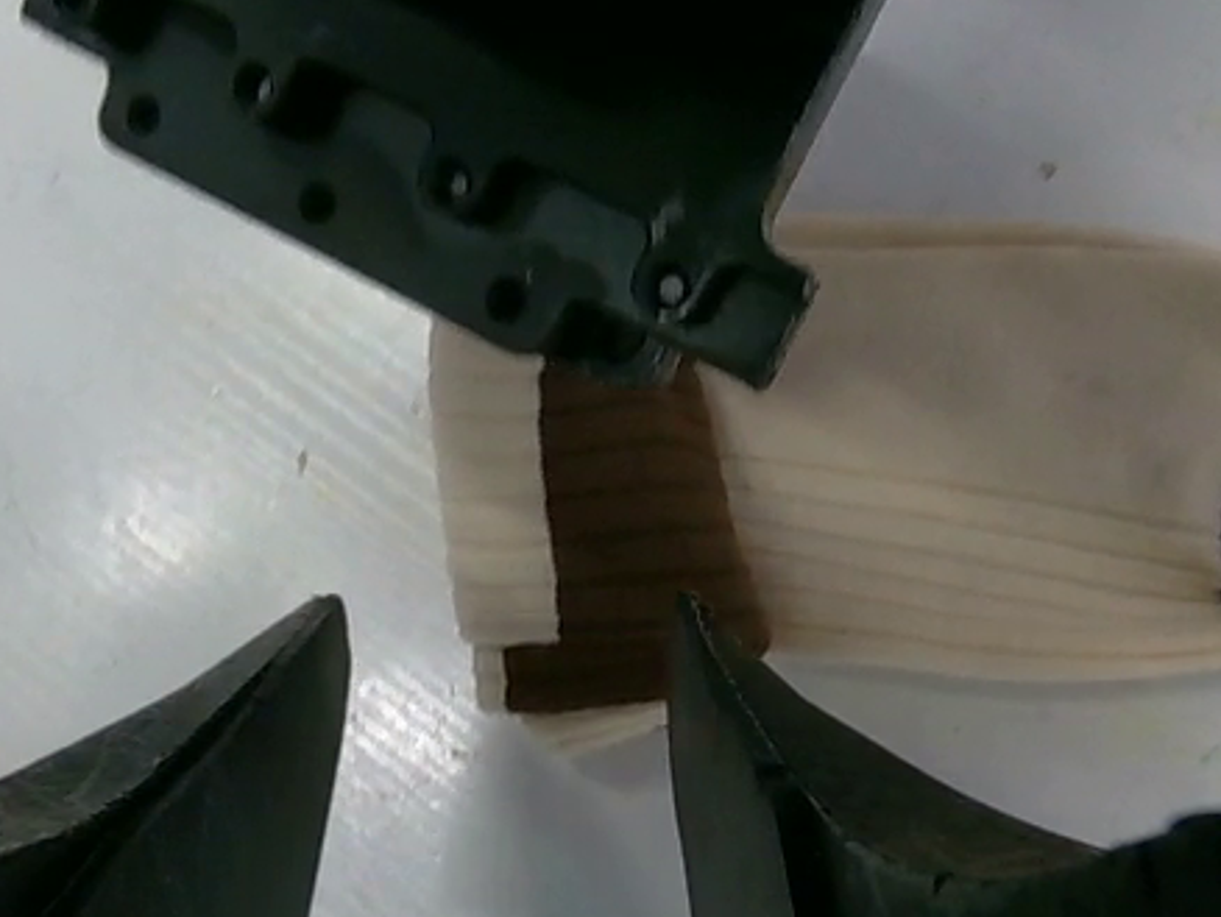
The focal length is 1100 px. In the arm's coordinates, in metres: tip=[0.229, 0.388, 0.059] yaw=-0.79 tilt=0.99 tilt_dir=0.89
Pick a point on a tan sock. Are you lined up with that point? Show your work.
Tan sock: pixel (1041, 452)
Going straight down, the gripper lands at: (544, 628)
Gap right in the picture ≈ 0.083 m
Gap up in the picture ≈ 0.029 m
Picture right, in the arm's axes = (cos(yaw), sin(yaw)) = (cos(-0.79), sin(-0.79)) = (0.704, -0.710)
Picture up, in the arm's axes = (-sin(yaw), cos(yaw)) = (0.710, 0.704)
Move = gap right × picture right + gap up × picture up = 0.083 × (0.704, -0.710) + 0.029 × (0.710, 0.704) = (0.079, -0.039) m
Goal = tip + move = (0.229, 0.388) + (0.079, -0.039) = (0.308, 0.349) m
Length of the move = √(0.079² + (-0.039)²) = 0.088 m
Lined up (within 0.02 m)? 0.088 ≥ 0.02, so no
